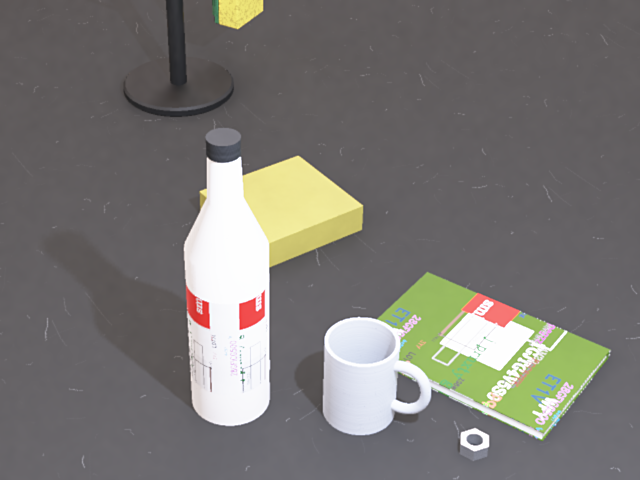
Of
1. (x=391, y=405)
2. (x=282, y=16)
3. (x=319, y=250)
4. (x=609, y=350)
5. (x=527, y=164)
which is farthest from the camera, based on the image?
(x=282, y=16)

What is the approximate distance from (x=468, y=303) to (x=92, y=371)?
404 millimetres

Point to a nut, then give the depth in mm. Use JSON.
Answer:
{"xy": [474, 439], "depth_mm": 1187}

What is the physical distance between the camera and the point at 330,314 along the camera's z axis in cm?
134.3

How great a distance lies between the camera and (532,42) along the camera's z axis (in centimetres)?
187.2

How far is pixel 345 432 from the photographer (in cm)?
119.8

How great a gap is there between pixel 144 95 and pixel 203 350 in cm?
62.5

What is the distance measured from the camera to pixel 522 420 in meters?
1.201

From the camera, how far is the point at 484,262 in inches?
56.05

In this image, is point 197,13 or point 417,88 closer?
point 417,88

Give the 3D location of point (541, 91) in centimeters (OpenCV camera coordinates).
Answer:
(31.1, -20.8, 175.1)

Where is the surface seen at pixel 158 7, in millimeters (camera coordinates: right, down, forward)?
(-251, -362, 1943)

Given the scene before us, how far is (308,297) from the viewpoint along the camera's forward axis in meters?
1.365

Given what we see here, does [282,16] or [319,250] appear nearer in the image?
[319,250]

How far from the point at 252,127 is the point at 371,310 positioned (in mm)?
407

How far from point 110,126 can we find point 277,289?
412 mm

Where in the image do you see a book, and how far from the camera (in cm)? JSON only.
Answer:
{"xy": [492, 354], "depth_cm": 127.8}

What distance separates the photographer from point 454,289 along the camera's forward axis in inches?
53.71

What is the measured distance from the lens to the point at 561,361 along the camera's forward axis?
127.2 cm
